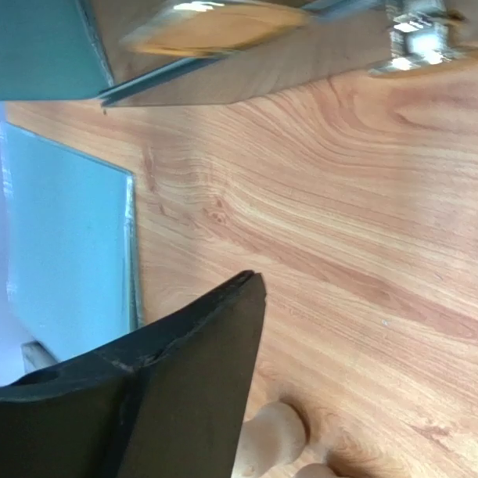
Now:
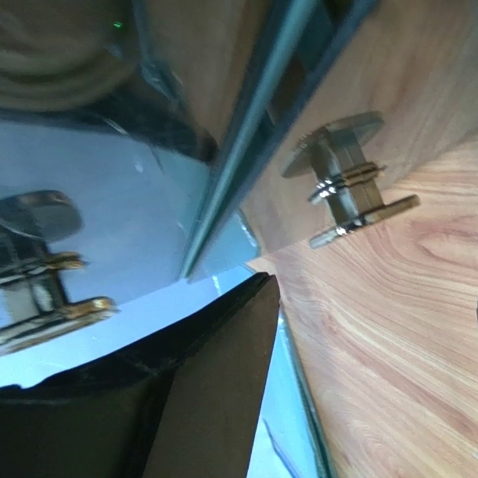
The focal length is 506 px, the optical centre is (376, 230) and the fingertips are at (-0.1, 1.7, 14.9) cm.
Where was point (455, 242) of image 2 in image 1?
[442, 108]
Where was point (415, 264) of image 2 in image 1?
[380, 132]
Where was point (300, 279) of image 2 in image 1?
[185, 162]
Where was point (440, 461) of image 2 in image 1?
[330, 339]
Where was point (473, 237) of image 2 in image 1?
[467, 102]
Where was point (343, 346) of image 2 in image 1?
[228, 235]
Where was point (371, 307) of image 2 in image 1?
[294, 184]
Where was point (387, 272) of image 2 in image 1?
[336, 143]
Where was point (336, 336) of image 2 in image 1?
[221, 224]
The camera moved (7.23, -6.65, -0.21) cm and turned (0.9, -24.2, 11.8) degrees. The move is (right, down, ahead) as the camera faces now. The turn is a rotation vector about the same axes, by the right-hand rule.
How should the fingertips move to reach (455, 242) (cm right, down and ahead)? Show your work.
Same point in image 1: (442, 108)
Lens distortion: small
Without the rotation = (442, 108) rotated by (-0.9, 24.2, -11.8) degrees = (653, 62)
Parallax in x = 653 − 455 = 198 px
Pixels from centre = 653 − 376 = 277 px
Depth = (focal length × move right − pixels from centre × move ahead) ÷ parallax = (506 × 7.23 − 277 × (-0.21)) ÷ 198 = (3658.38 − (-58.17)) ÷ 198 = 3716.55 ÷ 198 = 18.8 cm
Right of the camera = (x − centre x) × depth ÷ focal length = (455 − 376) × 18.8 ÷ 506 = 2.9 cm
Down from the camera = (y − centre y) × depth ÷ focal length = (242 − 230) × 18.8 ÷ 506 = 0.4 cm
From the fingertips = (right, down, depth) − fingertips = (2.9, 0.4, 18.8) − (-0.1, 1.7, 14.9) = (3.0, -1.3, 3.9) cm
Between the fingers? no
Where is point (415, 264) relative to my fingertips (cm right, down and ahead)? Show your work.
Same point in image 1: (380, 132)
Lens distortion: small
Without the rotation = (380, 132) rotated by (-0.9, 24.2, -11.8) degrees = (584, 110)
Parallax in x = 584 − 415 = 169 px
Pixels from centre = 584 − 376 = 208 px
Depth = (focal length × move right − pixels from centre × move ahead) ÷ parallax = (506 × 7.23 − 208 × (-0.21)) ÷ 169 = (3658.38 − (-43.68)) ÷ 169 = 3702.06 ÷ 169 = 21.9 cm
Right of the camera = (x − centre x) × depth ÷ focal length = (415 − 376) × 21.9 ÷ 506 = 1.7 cm
Down from the camera = (y − centre y) × depth ÷ focal length = (264 − 230) × 21.9 ÷ 506 = 1.5 cm
From the fingertips = (right, down, depth) − fingertips = (1.7, 1.5, 21.9) − (-0.1, 1.7, 14.9) = (1.8, -0.2, 7.0) cm
Between the fingers? no
